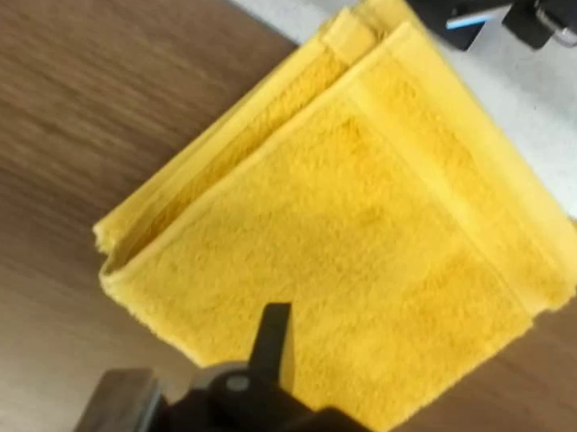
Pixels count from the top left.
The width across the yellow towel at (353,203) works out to 6.6 in.
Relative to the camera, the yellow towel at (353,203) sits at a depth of 10.0 in.
